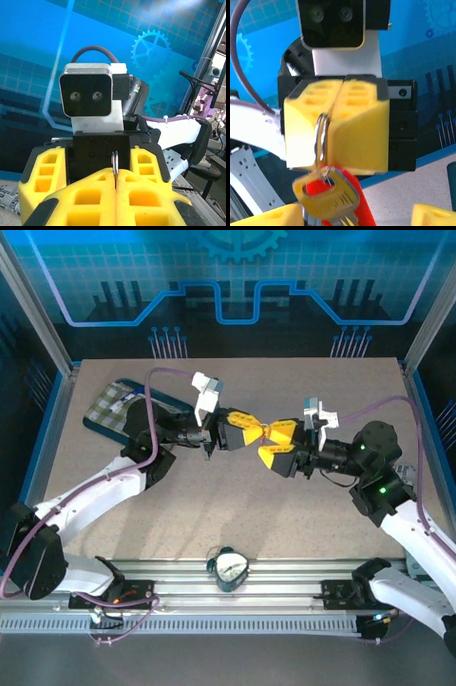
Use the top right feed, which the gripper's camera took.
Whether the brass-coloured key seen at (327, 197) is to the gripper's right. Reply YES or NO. NO.
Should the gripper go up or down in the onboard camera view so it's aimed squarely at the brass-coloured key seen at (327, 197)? Up.
